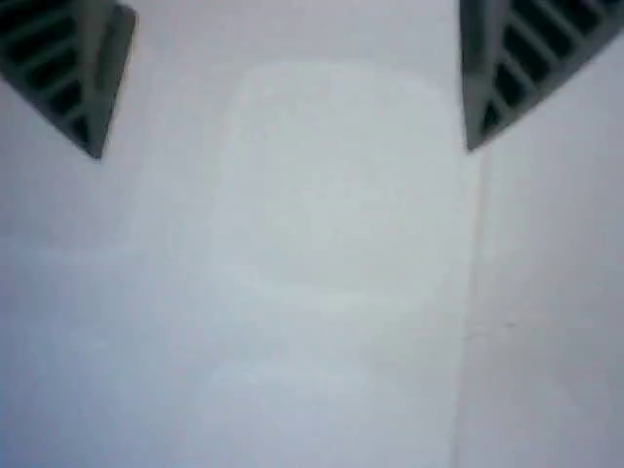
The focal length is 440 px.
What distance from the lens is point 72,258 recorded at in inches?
8.11

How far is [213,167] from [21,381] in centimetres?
13.4

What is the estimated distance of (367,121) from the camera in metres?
0.208

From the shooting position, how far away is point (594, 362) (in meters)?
0.211

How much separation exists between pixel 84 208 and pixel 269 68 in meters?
0.107

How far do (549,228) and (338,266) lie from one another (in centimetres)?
10.0

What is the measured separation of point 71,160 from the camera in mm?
205

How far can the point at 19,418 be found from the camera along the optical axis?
0.681 ft

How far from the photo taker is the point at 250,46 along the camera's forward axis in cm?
20.6

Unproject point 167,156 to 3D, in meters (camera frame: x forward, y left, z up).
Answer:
(0.206, 0.062, 0.033)

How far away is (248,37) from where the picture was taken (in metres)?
0.205

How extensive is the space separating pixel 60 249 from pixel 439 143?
0.597 ft

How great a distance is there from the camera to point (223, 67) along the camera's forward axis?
0.674ft

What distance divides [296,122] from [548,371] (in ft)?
0.547

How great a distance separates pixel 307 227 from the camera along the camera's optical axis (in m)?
0.208

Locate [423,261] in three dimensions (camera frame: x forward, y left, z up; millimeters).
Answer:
(208, -57, -16)

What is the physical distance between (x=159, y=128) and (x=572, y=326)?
214mm

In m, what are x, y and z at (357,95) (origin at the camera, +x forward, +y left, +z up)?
(0.208, -0.026, 0.062)
